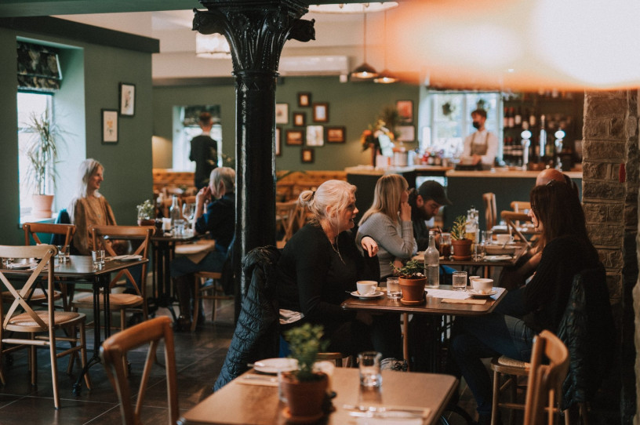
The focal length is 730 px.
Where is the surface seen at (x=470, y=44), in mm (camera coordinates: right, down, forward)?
(2784, -3102, 13414)

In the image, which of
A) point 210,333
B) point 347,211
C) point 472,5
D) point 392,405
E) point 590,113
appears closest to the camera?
point 392,405

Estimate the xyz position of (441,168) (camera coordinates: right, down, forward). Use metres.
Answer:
(1.83, -0.65, 10.90)

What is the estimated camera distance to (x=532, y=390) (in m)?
2.07

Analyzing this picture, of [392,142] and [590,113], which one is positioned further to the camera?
[392,142]

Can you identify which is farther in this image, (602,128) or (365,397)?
(602,128)

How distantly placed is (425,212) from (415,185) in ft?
15.6

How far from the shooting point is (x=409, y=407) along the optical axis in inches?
80.2

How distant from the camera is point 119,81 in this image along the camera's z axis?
8.21 m

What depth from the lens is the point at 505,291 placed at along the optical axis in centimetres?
368

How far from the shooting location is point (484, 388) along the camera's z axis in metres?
3.73

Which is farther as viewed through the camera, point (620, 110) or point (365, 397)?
point (620, 110)

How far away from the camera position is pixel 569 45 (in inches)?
151

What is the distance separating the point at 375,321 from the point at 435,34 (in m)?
10.9

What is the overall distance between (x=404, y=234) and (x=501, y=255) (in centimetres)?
85

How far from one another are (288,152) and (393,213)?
9981mm

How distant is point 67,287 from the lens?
595 cm

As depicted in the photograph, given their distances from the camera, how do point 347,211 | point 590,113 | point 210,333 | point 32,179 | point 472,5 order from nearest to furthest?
point 347,211
point 590,113
point 210,333
point 32,179
point 472,5

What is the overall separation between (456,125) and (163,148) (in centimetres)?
616

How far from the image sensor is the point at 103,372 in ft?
16.1

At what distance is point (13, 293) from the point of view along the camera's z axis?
4.25 metres

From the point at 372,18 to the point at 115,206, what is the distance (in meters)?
7.30

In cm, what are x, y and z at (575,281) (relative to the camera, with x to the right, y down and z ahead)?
(112, 30, 318)
